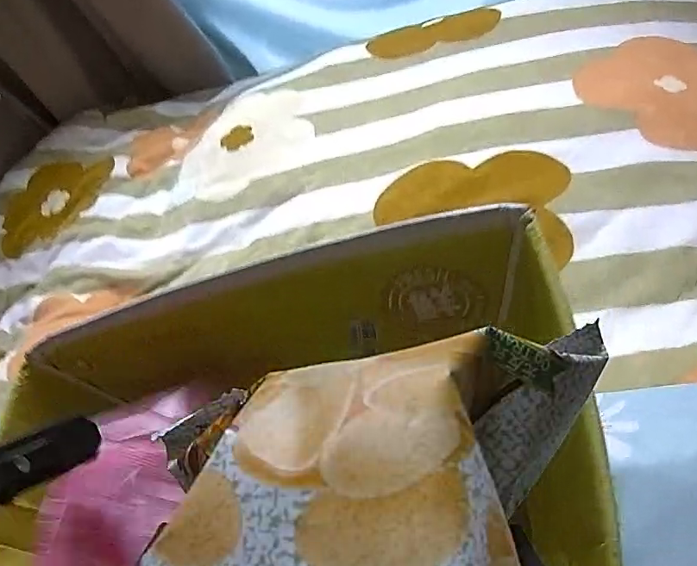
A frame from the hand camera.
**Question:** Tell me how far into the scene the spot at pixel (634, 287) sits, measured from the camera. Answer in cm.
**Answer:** 49.3 cm

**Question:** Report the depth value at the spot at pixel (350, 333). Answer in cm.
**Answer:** 24.5 cm

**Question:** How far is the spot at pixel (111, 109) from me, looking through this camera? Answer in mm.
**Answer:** 1290 mm

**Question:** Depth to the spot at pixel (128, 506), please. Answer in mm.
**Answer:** 195 mm

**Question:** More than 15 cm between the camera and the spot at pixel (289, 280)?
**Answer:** yes

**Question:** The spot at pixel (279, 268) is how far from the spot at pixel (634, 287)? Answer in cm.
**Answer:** 41.8 cm

